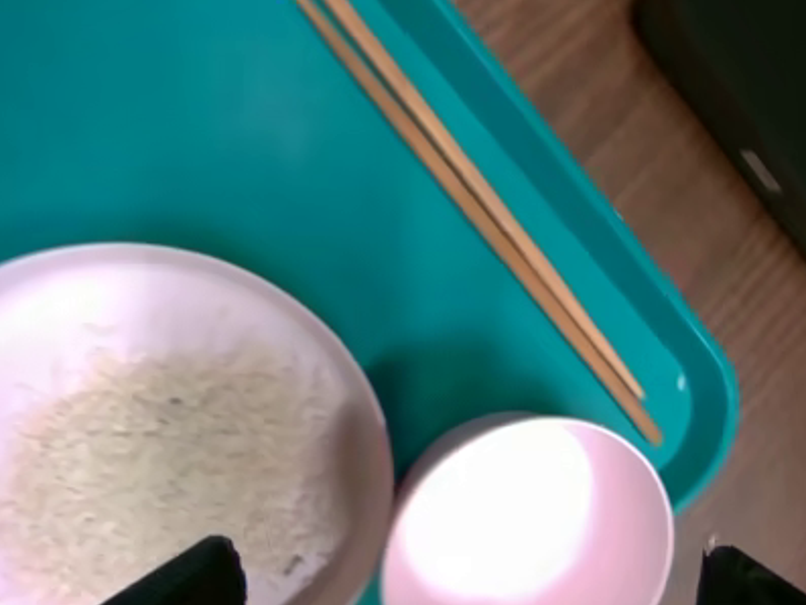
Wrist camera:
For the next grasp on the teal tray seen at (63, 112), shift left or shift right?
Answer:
Left
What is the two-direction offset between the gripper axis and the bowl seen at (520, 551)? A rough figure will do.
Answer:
0.02m right; 0.14m down
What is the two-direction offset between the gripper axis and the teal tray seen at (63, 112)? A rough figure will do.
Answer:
0.14m left; 0.04m up
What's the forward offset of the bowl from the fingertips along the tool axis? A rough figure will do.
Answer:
Around 0.15m
